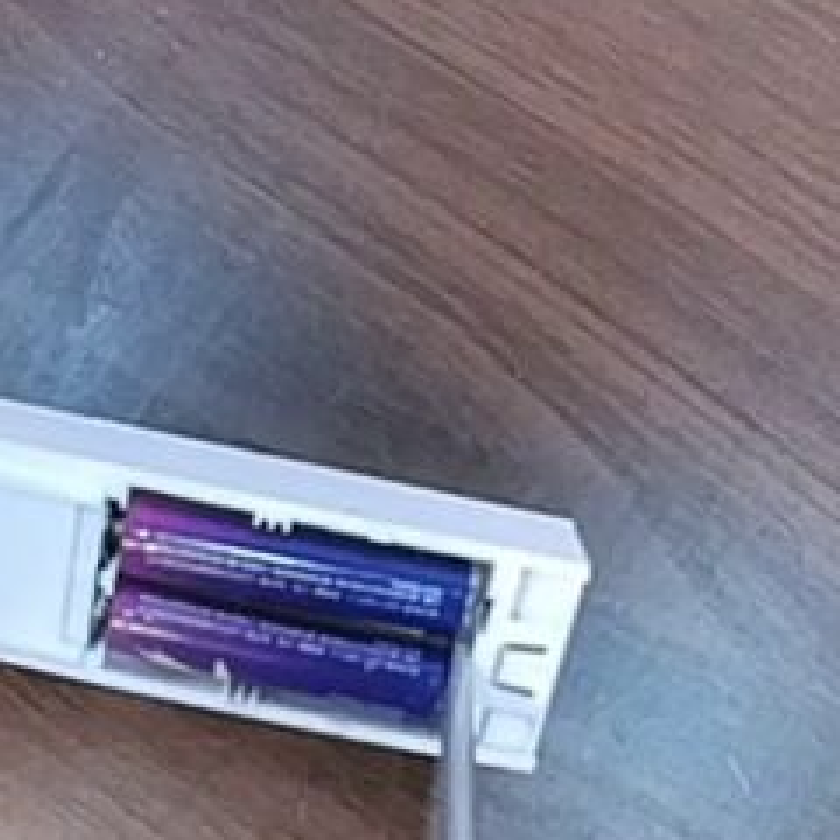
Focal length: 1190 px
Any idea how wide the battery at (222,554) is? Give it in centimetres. Approximately 1.1 centimetres
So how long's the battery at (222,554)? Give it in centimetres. Approximately 4.3 centimetres
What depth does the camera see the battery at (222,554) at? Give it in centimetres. Approximately 14.0 centimetres
